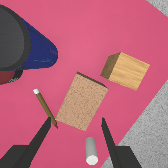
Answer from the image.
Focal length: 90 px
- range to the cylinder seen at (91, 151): 215 mm
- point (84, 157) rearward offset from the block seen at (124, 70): 123 mm
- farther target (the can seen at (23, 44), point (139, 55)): point (139, 55)
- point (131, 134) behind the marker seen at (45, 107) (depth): 1019 mm
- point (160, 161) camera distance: 1370 mm
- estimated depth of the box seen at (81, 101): 175 mm
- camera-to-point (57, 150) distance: 267 mm
